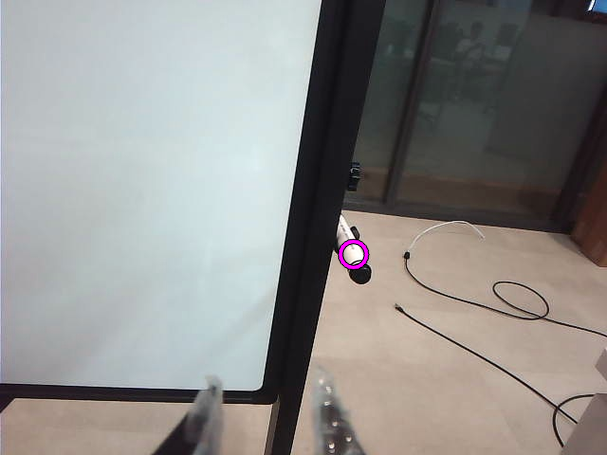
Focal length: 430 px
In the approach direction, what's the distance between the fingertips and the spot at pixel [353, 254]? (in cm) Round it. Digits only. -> 18
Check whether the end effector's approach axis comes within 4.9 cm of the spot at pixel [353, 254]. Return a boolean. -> false
